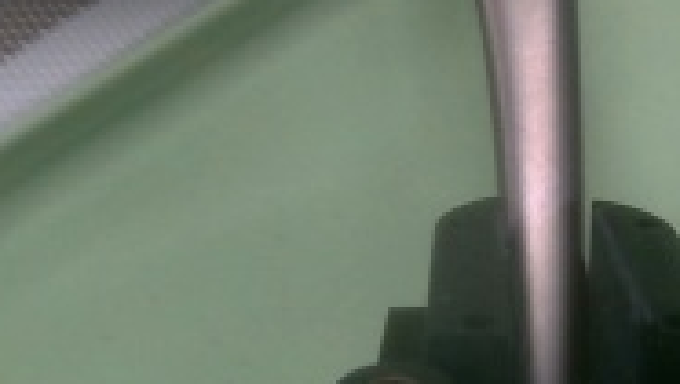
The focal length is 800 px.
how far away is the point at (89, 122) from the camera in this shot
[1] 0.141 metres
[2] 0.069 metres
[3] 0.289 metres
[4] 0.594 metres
[1]
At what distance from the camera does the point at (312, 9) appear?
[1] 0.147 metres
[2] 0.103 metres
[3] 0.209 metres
[1]
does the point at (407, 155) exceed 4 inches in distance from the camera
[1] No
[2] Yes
[2]
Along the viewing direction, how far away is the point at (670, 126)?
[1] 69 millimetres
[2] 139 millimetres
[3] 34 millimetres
[2]
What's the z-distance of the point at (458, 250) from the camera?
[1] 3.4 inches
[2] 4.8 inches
[1]
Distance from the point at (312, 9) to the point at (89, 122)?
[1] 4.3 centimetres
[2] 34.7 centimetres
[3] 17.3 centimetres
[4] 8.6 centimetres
[1]
